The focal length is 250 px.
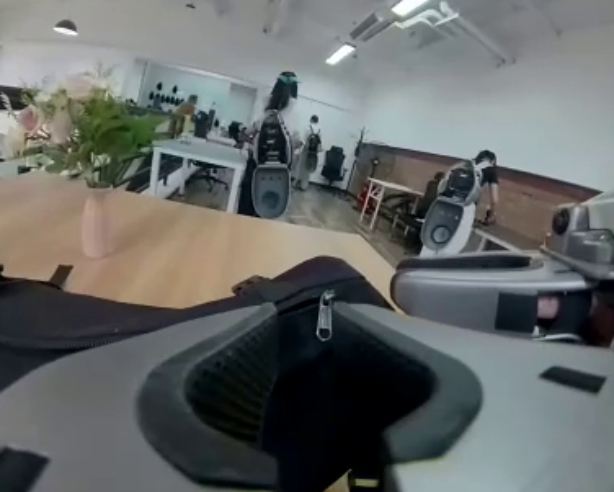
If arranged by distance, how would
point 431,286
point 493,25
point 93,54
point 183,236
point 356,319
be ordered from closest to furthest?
point 356,319
point 431,286
point 183,236
point 493,25
point 93,54

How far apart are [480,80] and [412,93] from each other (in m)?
1.383

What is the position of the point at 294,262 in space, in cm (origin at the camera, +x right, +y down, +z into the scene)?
(-2.9, 3.9, 59.0)

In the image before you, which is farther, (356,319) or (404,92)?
(404,92)

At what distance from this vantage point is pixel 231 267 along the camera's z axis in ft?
1.629

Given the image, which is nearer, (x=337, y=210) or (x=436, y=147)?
(x=436, y=147)

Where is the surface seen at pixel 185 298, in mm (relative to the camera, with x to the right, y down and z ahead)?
(-191, 89, 376)

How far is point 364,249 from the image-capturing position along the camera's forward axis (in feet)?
2.584

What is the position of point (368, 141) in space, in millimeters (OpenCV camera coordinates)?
(1325, -2175, 4807)

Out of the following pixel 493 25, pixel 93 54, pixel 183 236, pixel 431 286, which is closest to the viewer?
pixel 431 286

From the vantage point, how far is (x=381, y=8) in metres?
2.022

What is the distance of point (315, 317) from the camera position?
164 mm

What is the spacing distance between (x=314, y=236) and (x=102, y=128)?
619 millimetres

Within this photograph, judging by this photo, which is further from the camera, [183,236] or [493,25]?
[493,25]

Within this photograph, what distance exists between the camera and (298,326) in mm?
160

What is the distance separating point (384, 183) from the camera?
3663 mm

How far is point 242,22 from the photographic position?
3851mm

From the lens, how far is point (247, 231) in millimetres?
678

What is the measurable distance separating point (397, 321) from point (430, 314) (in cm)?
5.0

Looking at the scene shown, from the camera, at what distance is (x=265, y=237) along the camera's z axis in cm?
67.3

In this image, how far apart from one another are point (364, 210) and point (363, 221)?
0.692ft

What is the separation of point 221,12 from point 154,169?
14.472 ft

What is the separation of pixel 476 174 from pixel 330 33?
4093 mm
